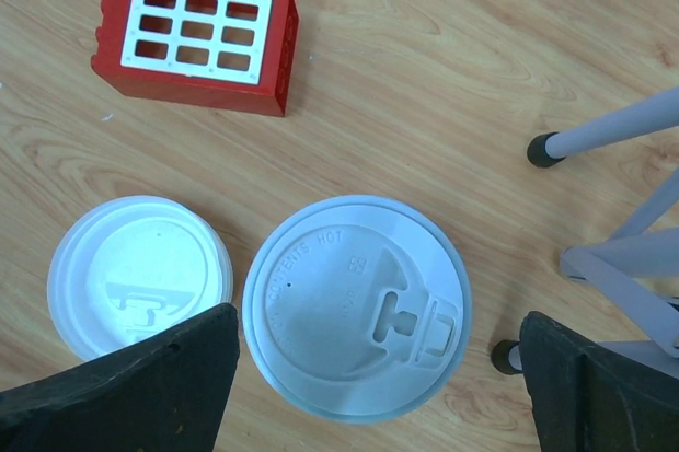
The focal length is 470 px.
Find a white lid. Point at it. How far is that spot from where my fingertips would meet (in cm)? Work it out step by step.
Where the fingertips would meet: at (378, 317), depth ≈ 14.9 cm
White lid: at (139, 274), depth ≈ 25.1 cm
Forward = object depth - fingertip depth = 25.1 - 14.9 = 10.2 cm
Right of the fingertips ≈ -13.2 cm
Down from the fingertips ≈ -1.0 cm
Straight-line distance = sqrt(forward^2 + right^2 + down^2) = sqrt(10.2^2 + (-13.2)^2 + (-1.0)^2) = 16.7 cm
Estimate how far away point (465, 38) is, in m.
0.294
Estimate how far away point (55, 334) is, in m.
0.265
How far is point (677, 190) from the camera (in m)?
0.191
